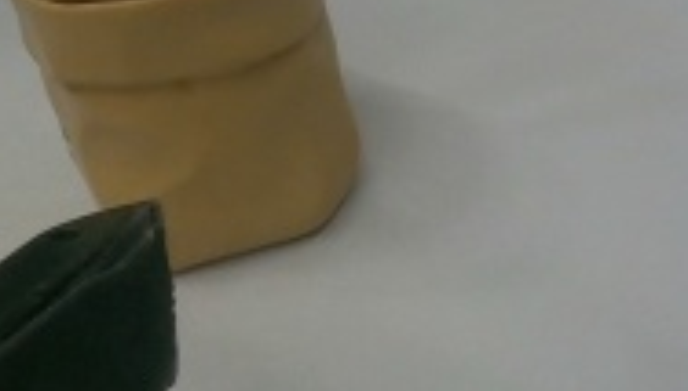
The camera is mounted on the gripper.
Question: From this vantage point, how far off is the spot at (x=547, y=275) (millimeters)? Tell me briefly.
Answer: Along the camera's viewing axis, the spot at (x=547, y=275) is 194 millimeters out.

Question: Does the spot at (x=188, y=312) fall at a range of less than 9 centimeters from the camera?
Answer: no

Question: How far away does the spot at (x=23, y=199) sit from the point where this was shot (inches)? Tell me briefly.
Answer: The camera sees the spot at (x=23, y=199) at a depth of 9.7 inches.

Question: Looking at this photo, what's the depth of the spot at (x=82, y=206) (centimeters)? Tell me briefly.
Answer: The estimated depth of the spot at (x=82, y=206) from the camera is 24.0 centimeters.

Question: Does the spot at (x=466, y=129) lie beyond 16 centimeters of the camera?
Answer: yes

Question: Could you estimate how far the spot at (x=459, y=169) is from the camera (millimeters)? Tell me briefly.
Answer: Seen from the camera, the spot at (x=459, y=169) lies at a depth of 230 millimeters.

